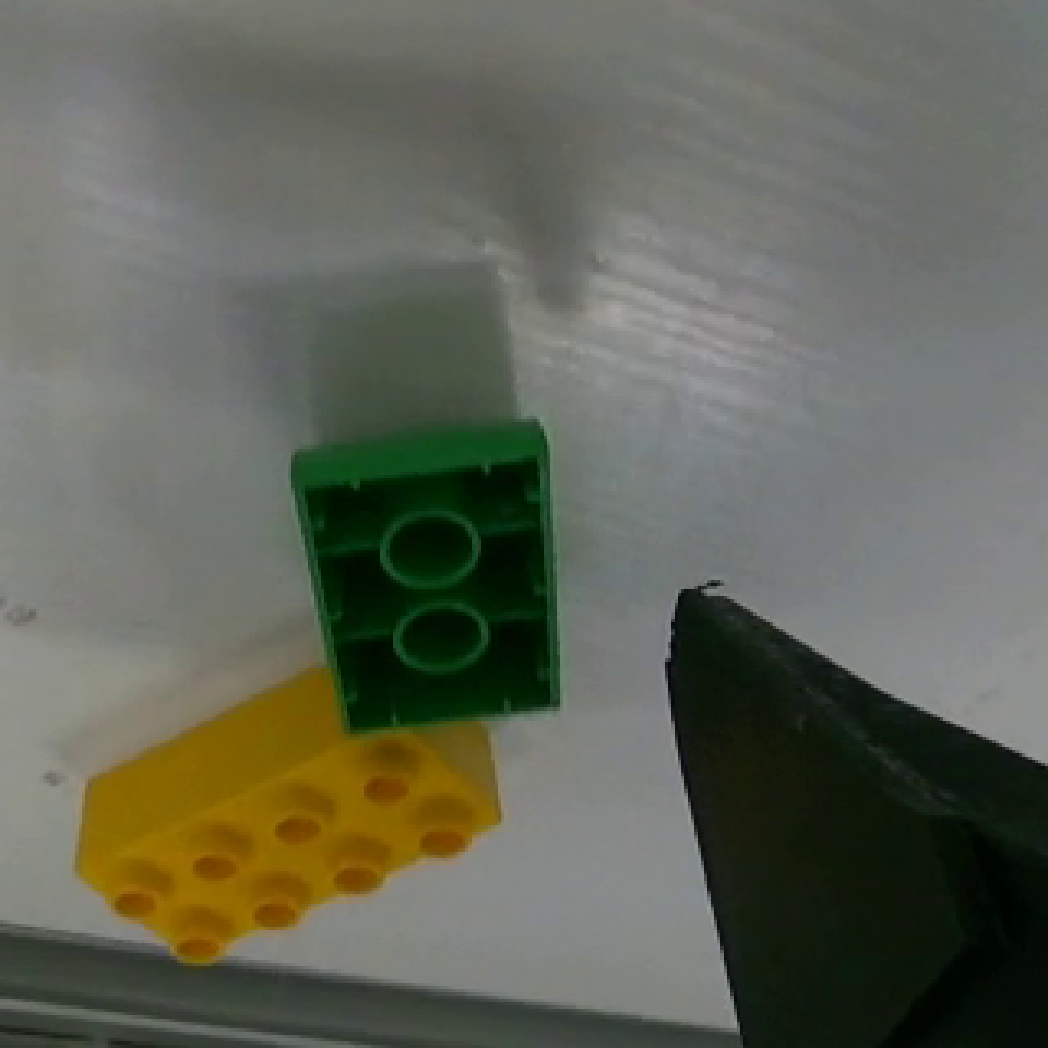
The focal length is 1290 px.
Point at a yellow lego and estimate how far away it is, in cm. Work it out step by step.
Location: (260, 817)
Edge pixels: (240, 705), (324, 900)
Size in pixels = √((324 − 240)² + (900 − 705)²) = 212 px
Physical size ≈ 3.6 cm
Depth = focal length × physical size ÷ size in pixels = 1290 × 3.6 ÷ 212 = 21.9 cm
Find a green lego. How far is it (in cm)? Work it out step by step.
Location: (420, 525)
Edge pixels: (316, 592), (550, 562)
Size in pixels = √((550 − 316)² + (592 − 562)²) = 236 px
Physical size ≈ 3.1 cm
Depth = focal length × physical size ÷ size in pixels = 1290 × 3.1 ÷ 236 = 16.9 cm
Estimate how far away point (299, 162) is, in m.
0.156
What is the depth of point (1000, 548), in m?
0.200
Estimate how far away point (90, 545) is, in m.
0.190
